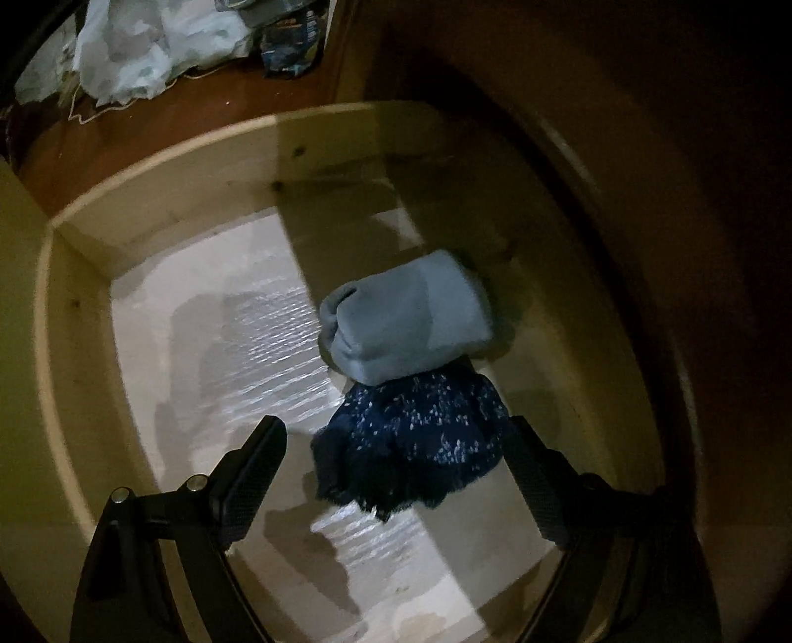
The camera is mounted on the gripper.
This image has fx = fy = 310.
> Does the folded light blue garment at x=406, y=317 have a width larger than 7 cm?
no
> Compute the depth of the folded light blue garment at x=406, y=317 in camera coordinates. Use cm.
13.7 cm
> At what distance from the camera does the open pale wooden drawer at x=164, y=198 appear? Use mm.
115 mm
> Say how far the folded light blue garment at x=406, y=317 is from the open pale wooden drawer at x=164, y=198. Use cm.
14.5 cm
